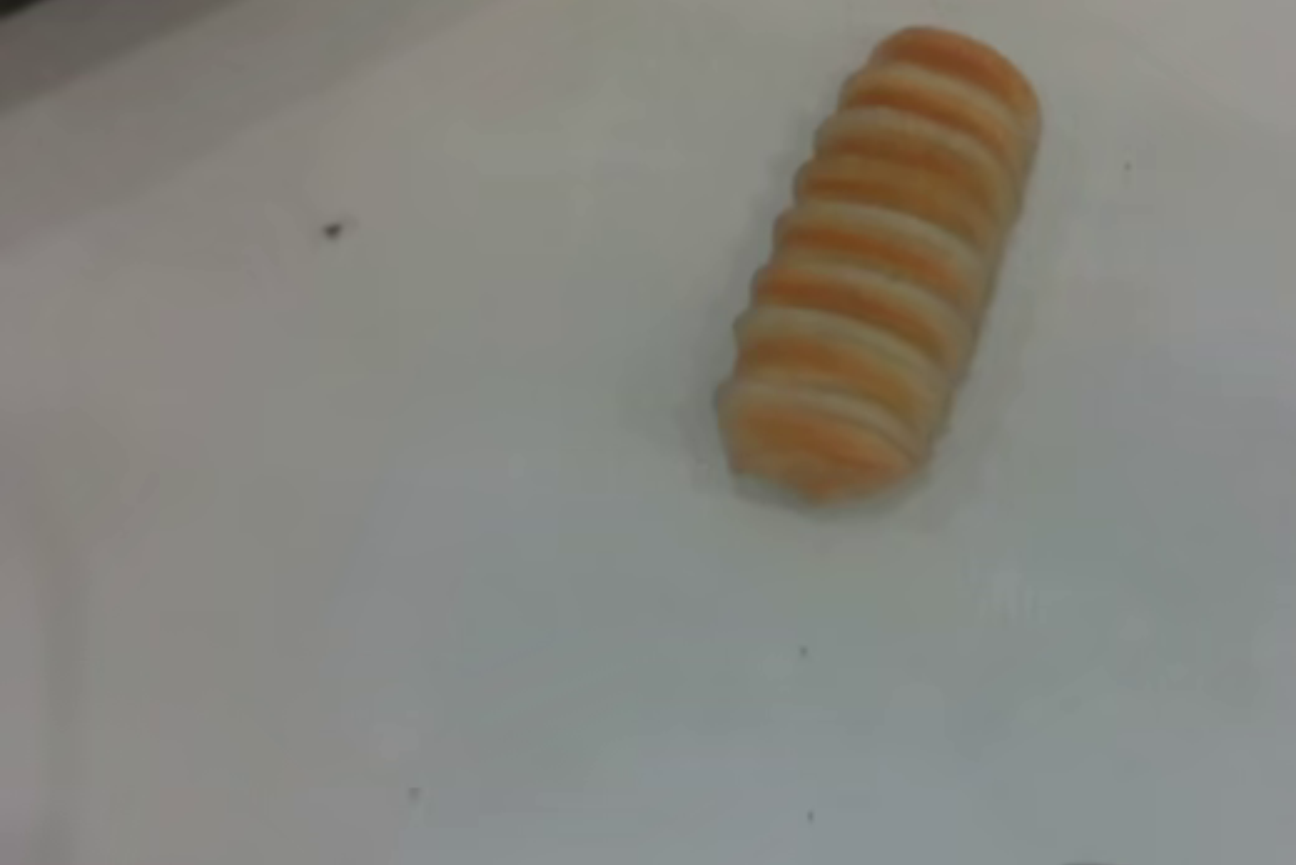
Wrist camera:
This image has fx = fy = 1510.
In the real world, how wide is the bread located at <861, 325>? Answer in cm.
6.2
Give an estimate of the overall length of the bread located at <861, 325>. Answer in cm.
13.9
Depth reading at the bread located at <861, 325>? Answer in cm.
40.0
